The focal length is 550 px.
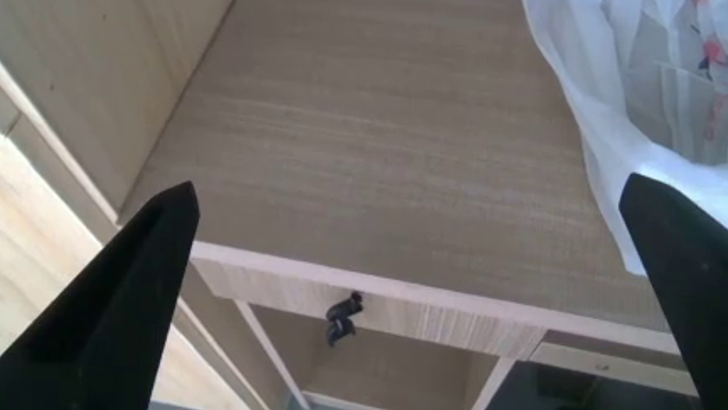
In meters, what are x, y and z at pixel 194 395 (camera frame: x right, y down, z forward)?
(-0.247, 0.278, 0.794)

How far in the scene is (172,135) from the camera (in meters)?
0.42

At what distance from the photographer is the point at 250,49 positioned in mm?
472

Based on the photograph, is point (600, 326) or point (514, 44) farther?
point (514, 44)

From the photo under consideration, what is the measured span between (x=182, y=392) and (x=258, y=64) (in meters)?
0.55

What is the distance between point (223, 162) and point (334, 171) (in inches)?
3.25

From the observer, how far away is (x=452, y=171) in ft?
1.30

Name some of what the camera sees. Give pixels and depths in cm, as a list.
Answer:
- shopping bag (710, 76): 42.0 cm

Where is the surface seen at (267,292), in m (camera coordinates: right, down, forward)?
(-0.081, 0.074, 0.460)

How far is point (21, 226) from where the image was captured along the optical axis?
1.274 feet

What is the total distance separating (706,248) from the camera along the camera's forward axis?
9.7 centimetres

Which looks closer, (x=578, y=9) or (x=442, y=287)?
(x=442, y=287)

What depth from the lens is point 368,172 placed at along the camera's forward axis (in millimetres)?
398

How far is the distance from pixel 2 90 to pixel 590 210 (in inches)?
14.04

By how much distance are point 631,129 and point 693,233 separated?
8.78 inches

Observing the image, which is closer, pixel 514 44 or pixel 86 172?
pixel 86 172

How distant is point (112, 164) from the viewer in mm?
372

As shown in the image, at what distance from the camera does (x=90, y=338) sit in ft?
0.28
